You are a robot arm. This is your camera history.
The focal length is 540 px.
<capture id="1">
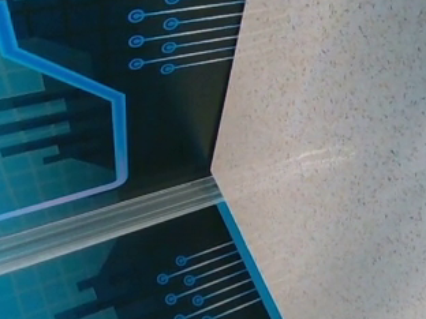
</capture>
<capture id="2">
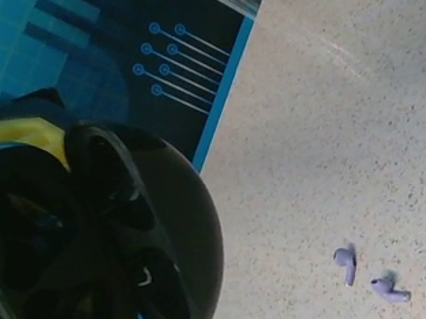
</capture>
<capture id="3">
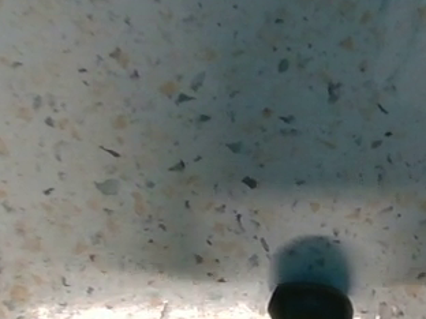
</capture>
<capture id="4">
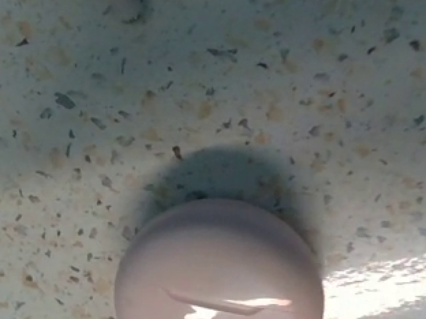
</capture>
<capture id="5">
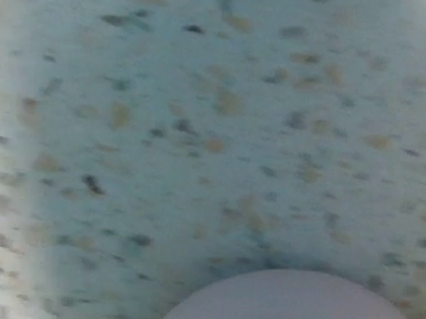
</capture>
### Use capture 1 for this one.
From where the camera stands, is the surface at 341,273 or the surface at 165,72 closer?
the surface at 341,273

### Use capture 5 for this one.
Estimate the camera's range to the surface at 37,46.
approximately 79 mm

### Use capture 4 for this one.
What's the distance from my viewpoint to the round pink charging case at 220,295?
approximately 116 mm

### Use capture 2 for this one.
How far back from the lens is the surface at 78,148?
approximately 101 mm

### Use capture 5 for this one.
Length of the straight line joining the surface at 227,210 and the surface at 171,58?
approximately 24 mm

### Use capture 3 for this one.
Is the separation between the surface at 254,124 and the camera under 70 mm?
nope

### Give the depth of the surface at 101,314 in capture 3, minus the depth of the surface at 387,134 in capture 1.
-315 mm

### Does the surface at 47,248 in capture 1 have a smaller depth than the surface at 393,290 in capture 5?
nope

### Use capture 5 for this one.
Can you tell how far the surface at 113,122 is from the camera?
approximately 81 mm

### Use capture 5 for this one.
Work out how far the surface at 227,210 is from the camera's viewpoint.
approximately 83 mm

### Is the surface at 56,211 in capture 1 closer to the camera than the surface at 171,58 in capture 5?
nope

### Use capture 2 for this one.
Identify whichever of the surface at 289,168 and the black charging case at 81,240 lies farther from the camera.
the surface at 289,168

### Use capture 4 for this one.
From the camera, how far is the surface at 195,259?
approximately 115 mm

